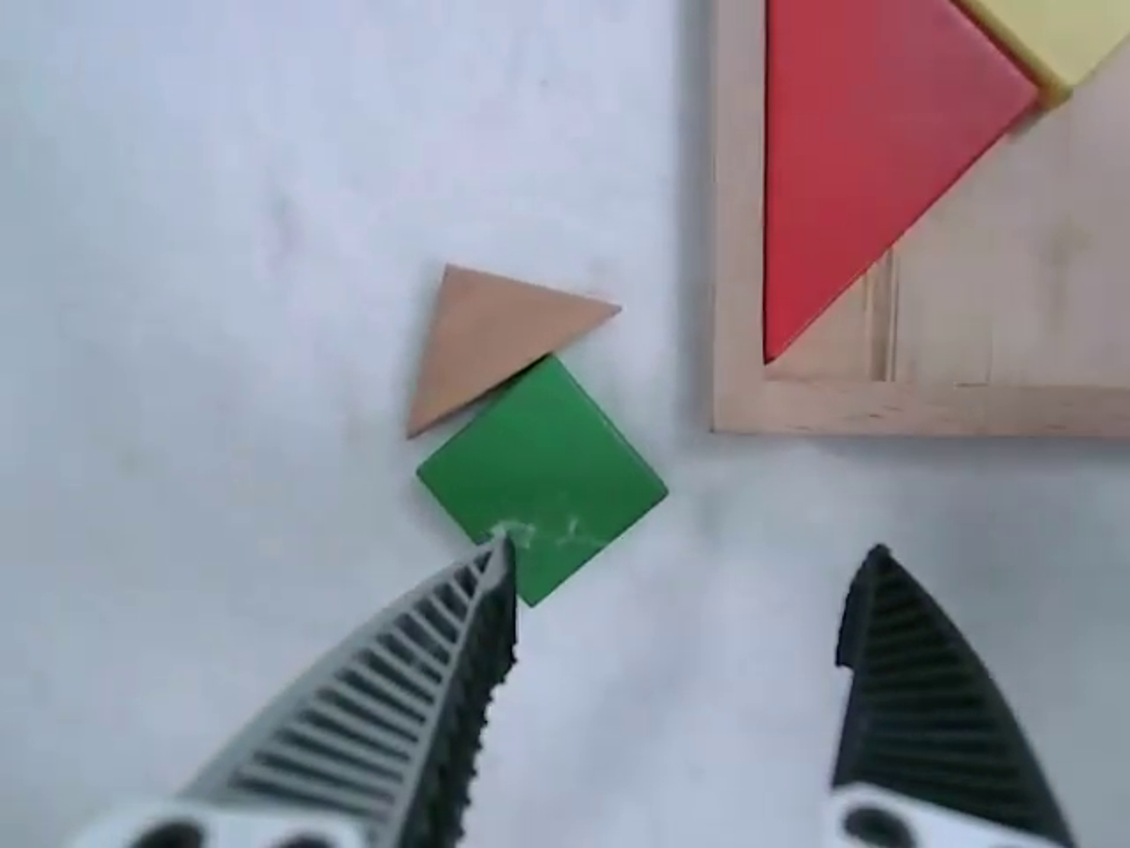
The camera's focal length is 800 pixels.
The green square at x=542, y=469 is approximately 3 centimeters in width.
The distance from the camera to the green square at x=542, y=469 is 15 centimeters.
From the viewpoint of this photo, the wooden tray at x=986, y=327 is 15 centimeters away.
